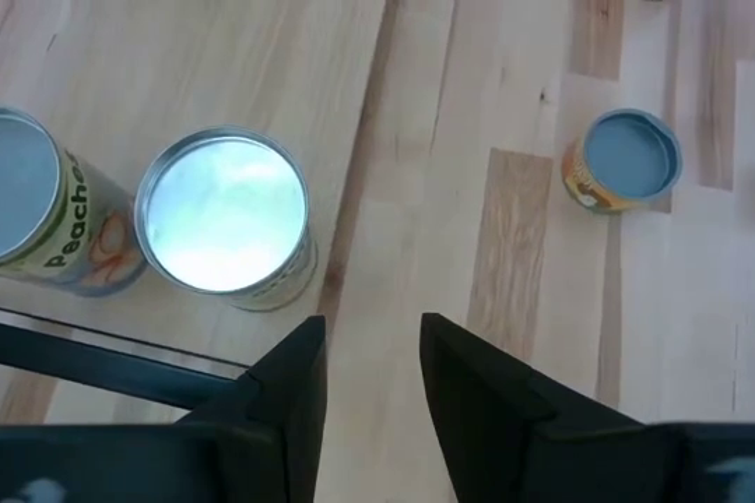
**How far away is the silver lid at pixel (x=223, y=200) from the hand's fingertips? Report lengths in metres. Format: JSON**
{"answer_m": 0.097}

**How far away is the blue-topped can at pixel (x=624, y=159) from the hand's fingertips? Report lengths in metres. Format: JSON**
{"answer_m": 0.283}

